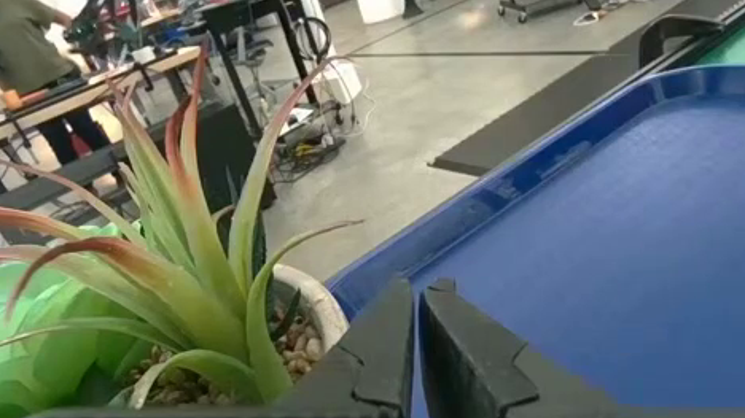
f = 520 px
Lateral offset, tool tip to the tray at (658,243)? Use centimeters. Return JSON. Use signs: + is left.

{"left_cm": -14.8}

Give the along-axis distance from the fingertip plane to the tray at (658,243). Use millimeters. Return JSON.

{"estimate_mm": 162}

